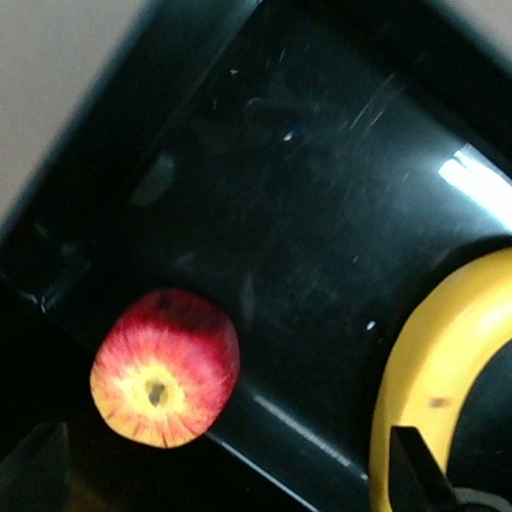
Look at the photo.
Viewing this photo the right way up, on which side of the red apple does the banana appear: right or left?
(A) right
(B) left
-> A
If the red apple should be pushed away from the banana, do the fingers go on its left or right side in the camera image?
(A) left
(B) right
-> B
